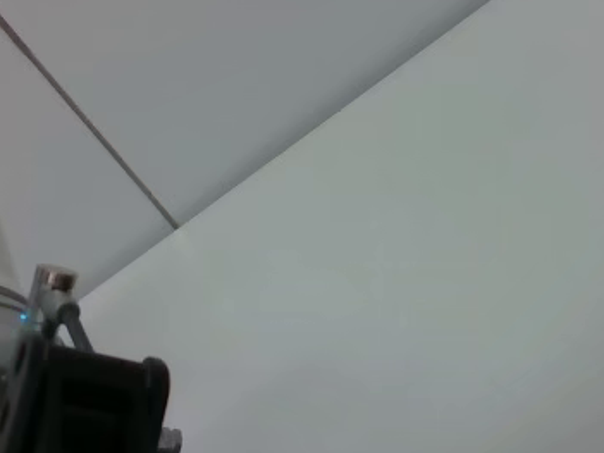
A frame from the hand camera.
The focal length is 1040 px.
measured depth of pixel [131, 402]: 167 millimeters
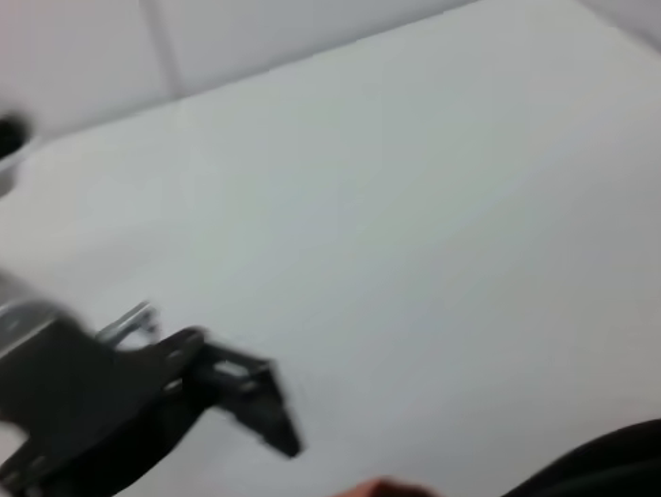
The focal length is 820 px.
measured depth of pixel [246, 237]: 640 millimeters
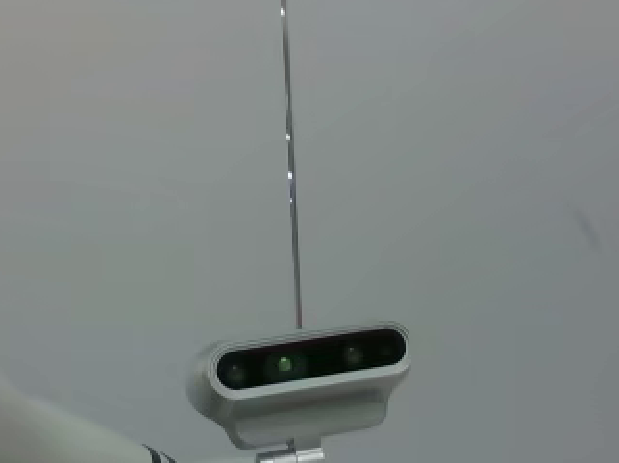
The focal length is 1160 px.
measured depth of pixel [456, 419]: 908 millimeters
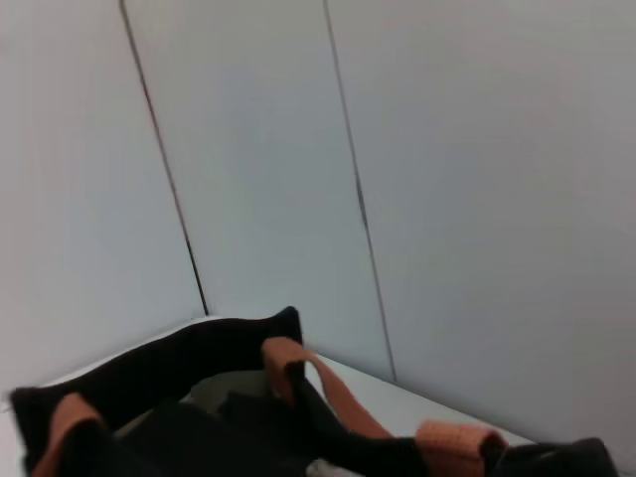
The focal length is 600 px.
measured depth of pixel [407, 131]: 505 millimeters
